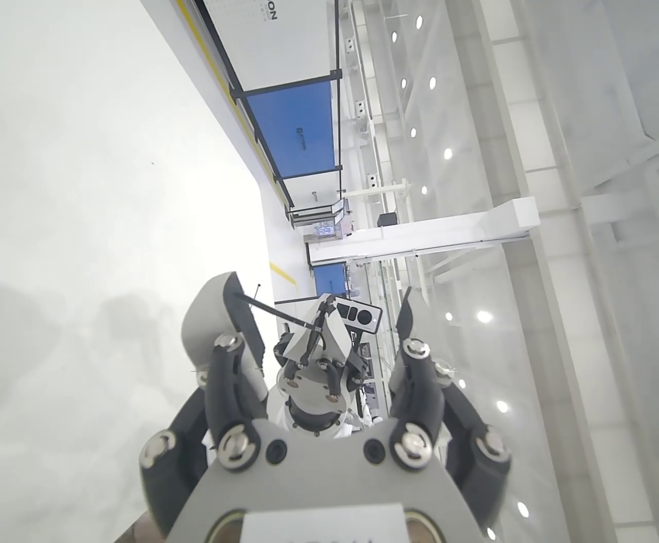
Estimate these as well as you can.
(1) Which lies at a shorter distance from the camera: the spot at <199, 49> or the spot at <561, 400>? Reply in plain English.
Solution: The spot at <199, 49> is the nearer one.
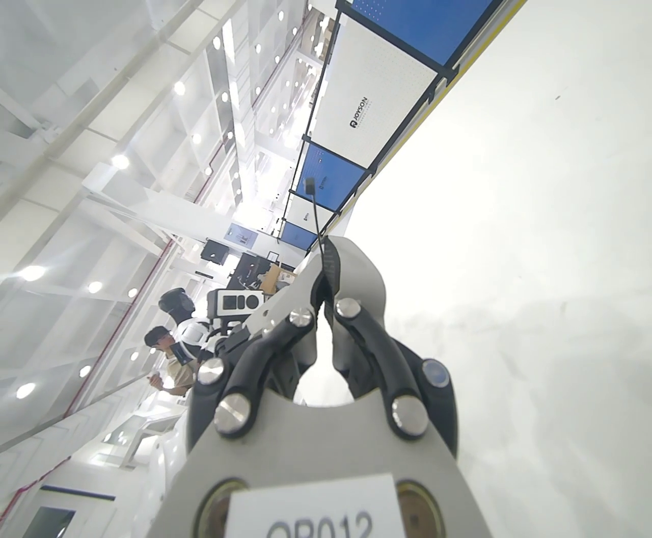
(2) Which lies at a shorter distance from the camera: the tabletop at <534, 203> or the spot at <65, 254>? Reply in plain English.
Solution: The tabletop at <534, 203> is the nearer one.
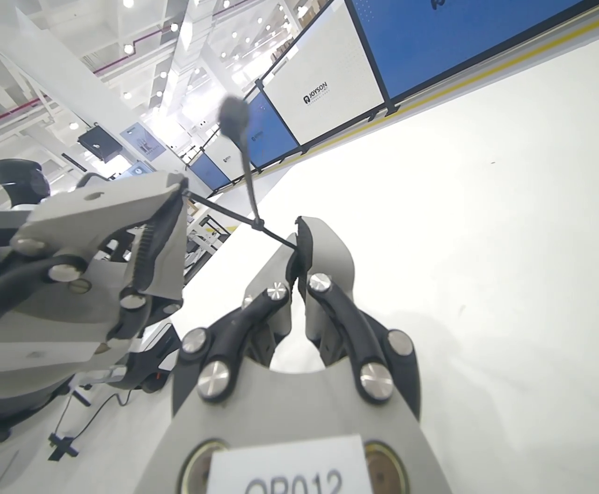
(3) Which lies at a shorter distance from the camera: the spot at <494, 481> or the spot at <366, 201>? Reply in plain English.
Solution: The spot at <494, 481> is the nearer one.
